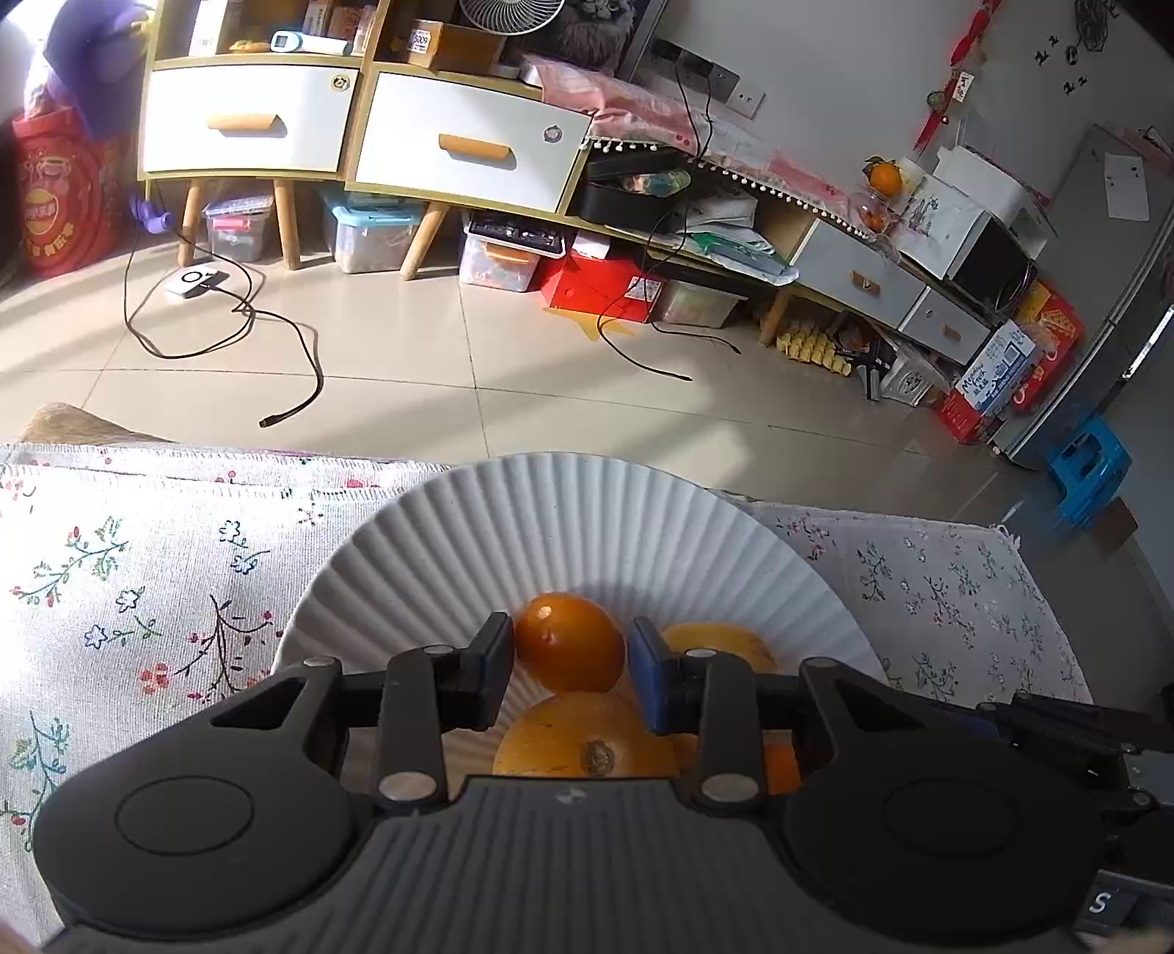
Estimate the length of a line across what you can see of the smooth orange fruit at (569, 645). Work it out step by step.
Actual size ≈ 2.6 cm
Opposite edges: (569, 594), (569, 690)
Size in pixels = 690 - 594 = 96 px
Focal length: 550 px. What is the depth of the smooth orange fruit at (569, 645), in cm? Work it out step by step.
Depth = focal length * actual size / size in pixels = 550 * 2.6 / 96 = 14.9 cm
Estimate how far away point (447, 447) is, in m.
0.68
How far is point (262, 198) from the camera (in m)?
0.72
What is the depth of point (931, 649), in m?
0.26
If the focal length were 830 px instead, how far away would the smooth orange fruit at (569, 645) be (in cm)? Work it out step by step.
Depth = focal length * actual size / size in pixels = 830 * 2.6 / 96 = 22.5 cm
